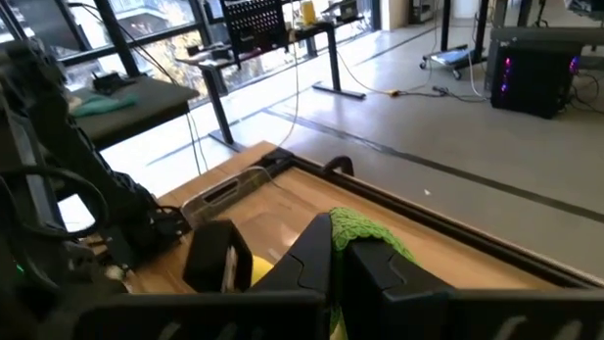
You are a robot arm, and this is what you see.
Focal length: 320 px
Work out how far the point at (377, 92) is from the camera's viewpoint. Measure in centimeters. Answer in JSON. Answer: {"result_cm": 364.0}
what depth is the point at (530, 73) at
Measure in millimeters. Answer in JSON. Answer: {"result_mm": 2667}
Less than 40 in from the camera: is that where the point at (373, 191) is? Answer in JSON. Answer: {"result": true}
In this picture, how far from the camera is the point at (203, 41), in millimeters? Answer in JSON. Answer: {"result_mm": 3651}
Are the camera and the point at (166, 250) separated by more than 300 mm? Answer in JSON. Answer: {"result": true}
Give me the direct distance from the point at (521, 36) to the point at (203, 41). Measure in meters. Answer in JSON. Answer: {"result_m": 3.212}
